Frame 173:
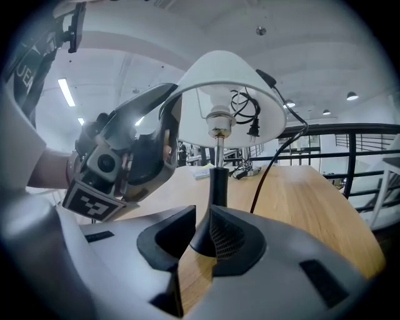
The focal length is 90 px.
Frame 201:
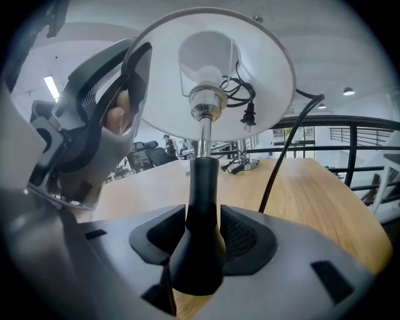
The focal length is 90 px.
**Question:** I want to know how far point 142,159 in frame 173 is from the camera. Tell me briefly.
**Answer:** Looks like 8.6 cm.

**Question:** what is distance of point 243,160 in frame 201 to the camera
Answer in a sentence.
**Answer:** I'd estimate 45.4 cm.

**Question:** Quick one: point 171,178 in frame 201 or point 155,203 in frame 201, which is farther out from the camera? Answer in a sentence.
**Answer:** Point 171,178 in frame 201 is the more distant one.

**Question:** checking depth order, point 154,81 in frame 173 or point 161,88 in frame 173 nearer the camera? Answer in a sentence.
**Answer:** That's point 161,88 in frame 173.

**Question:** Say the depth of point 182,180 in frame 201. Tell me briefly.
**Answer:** Roughly 45.7 cm from the viewpoint.

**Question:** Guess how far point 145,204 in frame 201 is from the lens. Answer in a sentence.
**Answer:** It's 27.9 cm away.

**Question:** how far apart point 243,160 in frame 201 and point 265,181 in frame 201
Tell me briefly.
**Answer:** approx 18.0 cm

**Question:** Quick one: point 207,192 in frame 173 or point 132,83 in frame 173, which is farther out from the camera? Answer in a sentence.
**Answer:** The more distant is point 132,83 in frame 173.

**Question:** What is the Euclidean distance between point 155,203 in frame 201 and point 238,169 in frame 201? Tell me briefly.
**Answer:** Just about 35.8 cm.

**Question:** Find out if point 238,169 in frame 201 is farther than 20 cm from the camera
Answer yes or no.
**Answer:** Yes.

